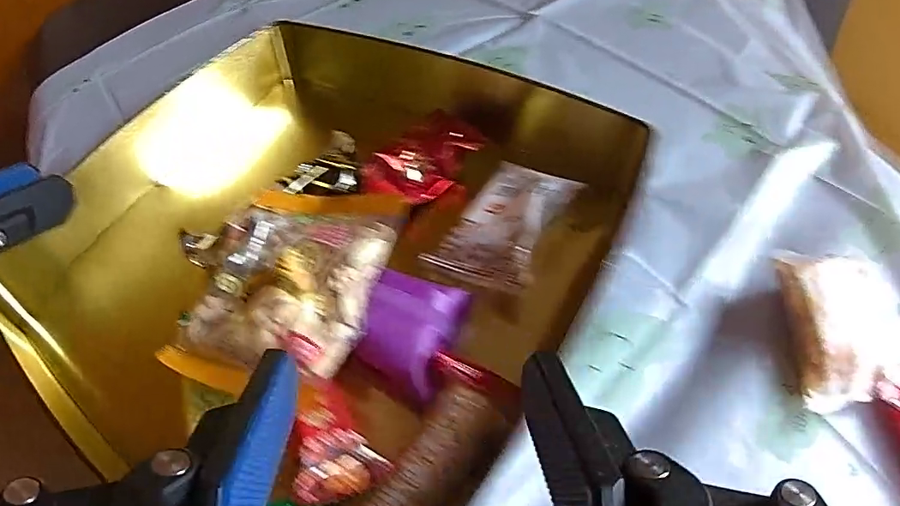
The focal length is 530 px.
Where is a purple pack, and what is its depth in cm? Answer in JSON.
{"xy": [412, 328], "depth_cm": 20.1}
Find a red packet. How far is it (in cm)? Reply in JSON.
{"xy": [421, 160], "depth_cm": 28.7}
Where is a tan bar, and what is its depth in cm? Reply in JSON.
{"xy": [828, 328], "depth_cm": 18.9}
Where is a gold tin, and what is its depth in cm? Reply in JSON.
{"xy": [592, 216], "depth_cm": 27.0}
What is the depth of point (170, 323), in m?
0.250
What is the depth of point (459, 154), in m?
0.294
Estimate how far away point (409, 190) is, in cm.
28.2
